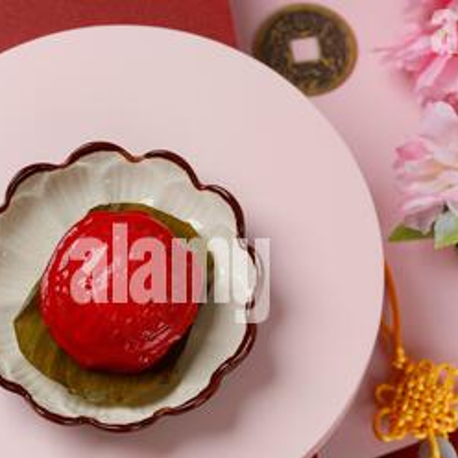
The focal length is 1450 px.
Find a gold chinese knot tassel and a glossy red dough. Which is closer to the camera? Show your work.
Gold chinese knot tassel: pixel (414, 418), depth ≈ 63.6 cm
Glossy red dough: pixel (119, 290), depth ≈ 51.9 cm
Compare the depths: 51.9 < 63.6
Closer: glossy red dough
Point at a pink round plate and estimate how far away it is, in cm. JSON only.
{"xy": [220, 152], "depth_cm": 58.5}
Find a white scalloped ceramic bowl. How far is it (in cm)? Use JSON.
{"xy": [34, 242], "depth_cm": 55.3}
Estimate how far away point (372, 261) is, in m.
0.578
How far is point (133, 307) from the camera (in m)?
0.519
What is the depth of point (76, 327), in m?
0.521
